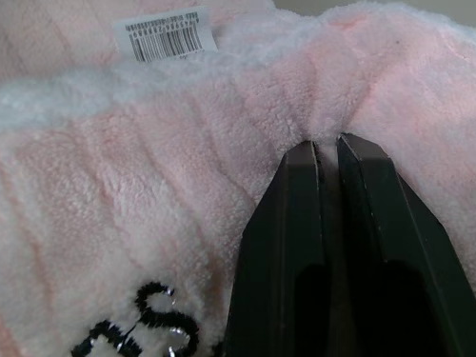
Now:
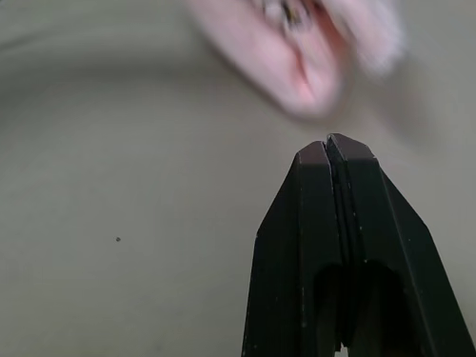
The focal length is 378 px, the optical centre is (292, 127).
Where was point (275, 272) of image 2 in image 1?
on the gripper
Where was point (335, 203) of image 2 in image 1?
on the gripper
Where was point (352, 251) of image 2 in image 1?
on the gripper
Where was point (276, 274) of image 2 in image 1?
on the gripper
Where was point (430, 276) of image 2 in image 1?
on the gripper
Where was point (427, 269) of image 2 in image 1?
on the gripper
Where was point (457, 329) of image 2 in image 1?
on the gripper
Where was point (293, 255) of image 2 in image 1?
on the gripper
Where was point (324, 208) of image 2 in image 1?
on the gripper
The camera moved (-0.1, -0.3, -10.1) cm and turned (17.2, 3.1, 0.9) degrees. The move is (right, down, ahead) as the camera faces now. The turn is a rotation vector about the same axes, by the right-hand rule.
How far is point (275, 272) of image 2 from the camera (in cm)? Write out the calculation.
In image 1: it moves with the camera, so can't triangulate
Estimated depth: about 5.9 cm
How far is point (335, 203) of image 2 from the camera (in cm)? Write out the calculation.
In image 1: it moves with the camera, so can't triangulate
Estimated depth: about 7.0 cm
